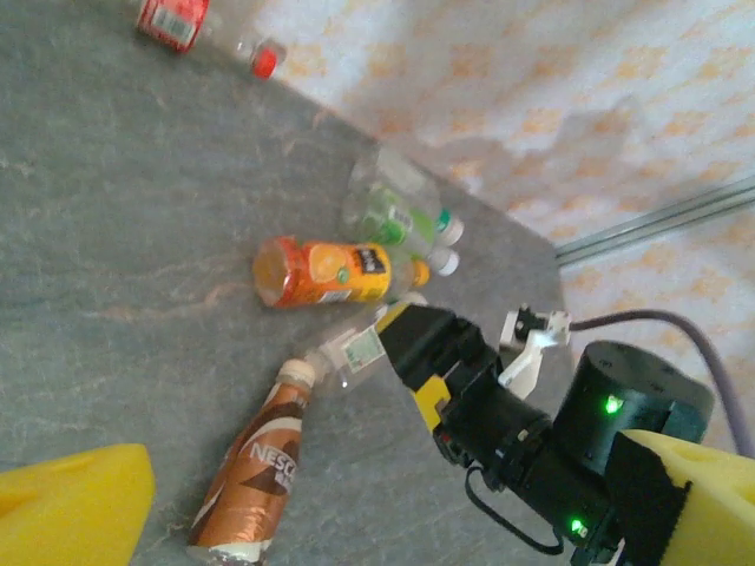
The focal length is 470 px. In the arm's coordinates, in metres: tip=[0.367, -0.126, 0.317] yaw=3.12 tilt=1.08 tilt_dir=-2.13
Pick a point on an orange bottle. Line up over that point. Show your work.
Orange bottle: at (313, 271)
Where the gripper would land: (61, 475)
Offset right in the image ~ 0.145 m
Offset up in the image ~ 0.168 m
Image right, in the arm's axes = (cos(yaw), sin(yaw)) = (cos(3.12), sin(3.12)) = (-1.000, 0.022)
Image up, in the arm's axes = (-sin(yaw), cos(yaw)) = (-0.022, -1.000)
Move = offset right * image right + offset up * image up = 0.145 * (-1.000, 0.022) + 0.168 * (-0.022, -1.000) = (-0.149, -0.165) m
New position = tip + move = (0.367, -0.126) + (-0.149, -0.165) = (0.218, -0.291) m
Distance to move = sqrt((-0.149)**2 + (-0.165)**2) = 0.222 m
Already lined up (within 0.02 m)? 0.222 >= 0.02, so no
